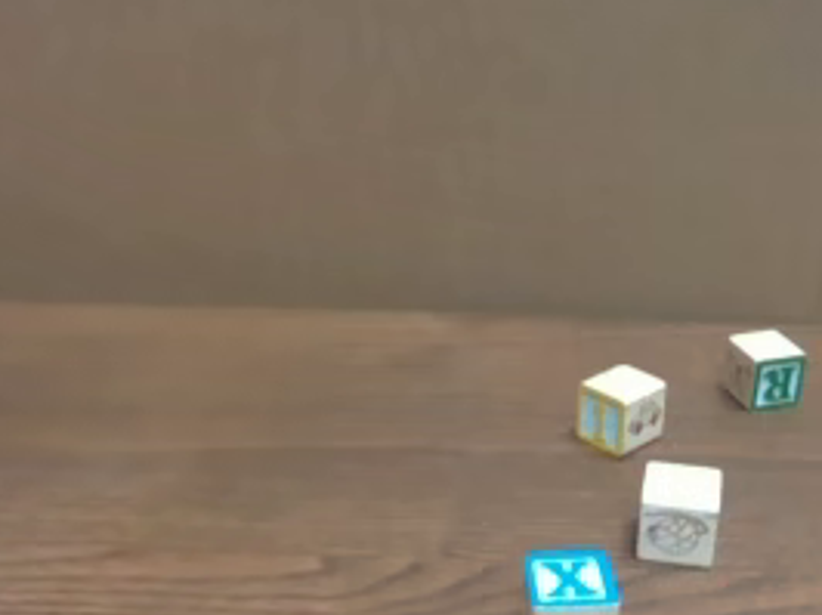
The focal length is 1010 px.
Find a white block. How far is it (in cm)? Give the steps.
Position in the image: (678, 486)
Opposite edges: (674, 564), (685, 465)
Apparent size = √((685 − 674)² + (564 − 465)²) = 100 px
Real size ≈ 3.9 cm
Depth = focal length × real size / apparent size = 1010 × 3.9 / 100 = 39.4 cm
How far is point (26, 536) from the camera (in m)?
0.410
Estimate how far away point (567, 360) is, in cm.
56.6
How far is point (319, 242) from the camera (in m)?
0.620
